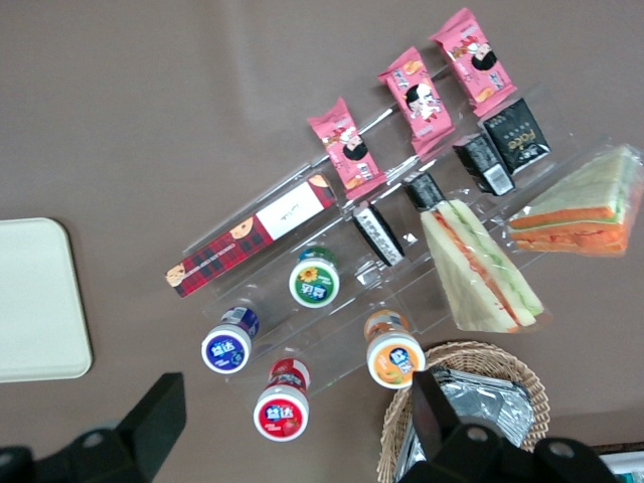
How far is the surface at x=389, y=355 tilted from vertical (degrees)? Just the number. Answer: 89
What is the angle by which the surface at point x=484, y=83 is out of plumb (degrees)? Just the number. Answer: 87
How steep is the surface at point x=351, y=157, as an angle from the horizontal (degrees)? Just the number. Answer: 1
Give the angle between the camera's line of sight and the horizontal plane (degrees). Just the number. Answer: 79
